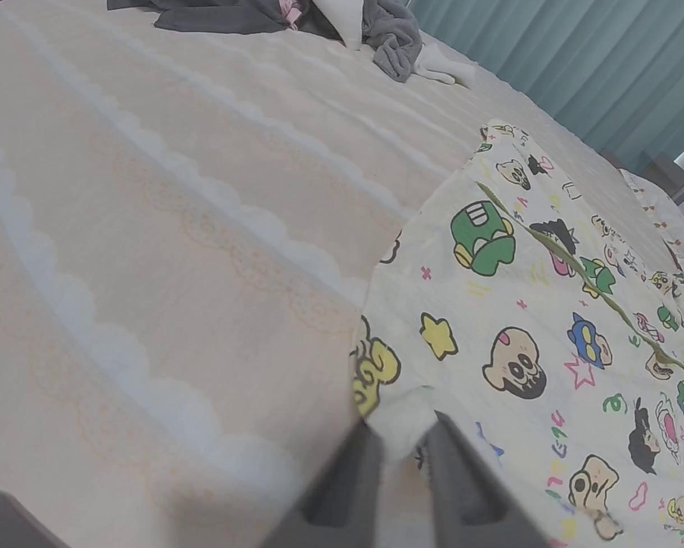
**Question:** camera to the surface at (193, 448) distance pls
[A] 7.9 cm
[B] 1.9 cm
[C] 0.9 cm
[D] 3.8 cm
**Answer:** [A] 7.9 cm

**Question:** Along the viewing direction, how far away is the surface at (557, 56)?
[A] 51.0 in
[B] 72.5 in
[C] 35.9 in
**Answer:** [C] 35.9 in

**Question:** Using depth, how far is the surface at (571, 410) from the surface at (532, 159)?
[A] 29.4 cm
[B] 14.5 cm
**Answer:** [A] 29.4 cm

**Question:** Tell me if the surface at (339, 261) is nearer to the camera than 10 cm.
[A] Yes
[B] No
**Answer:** [B] No

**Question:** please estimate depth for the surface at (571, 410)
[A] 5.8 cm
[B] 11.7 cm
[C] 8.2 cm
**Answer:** [B] 11.7 cm

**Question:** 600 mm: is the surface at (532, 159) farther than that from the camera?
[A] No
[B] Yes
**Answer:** [A] No

